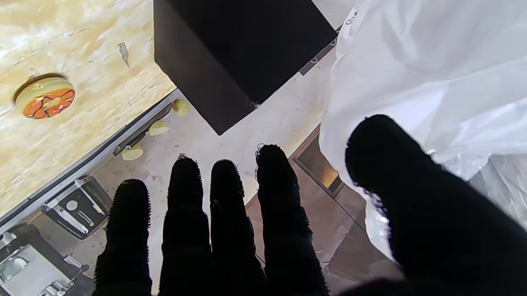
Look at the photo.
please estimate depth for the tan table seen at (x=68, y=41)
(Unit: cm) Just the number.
19

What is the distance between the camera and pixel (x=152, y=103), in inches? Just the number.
19

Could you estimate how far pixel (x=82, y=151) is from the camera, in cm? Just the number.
42

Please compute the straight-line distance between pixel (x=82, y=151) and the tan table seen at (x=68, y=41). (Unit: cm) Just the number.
31

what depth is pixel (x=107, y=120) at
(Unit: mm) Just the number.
388

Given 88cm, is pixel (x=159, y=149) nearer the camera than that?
Yes.

